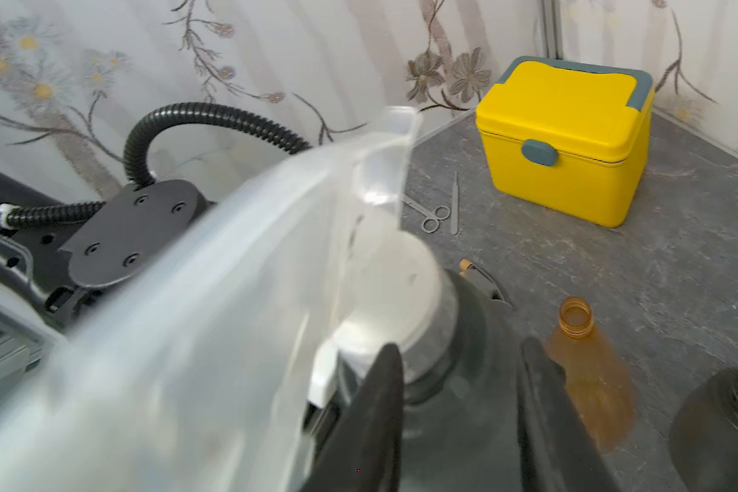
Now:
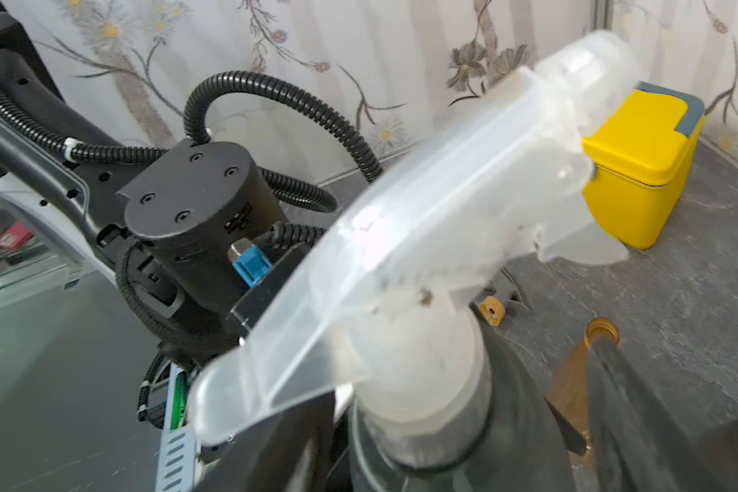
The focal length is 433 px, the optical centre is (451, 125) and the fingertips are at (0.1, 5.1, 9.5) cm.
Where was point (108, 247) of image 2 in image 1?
[58, 311]
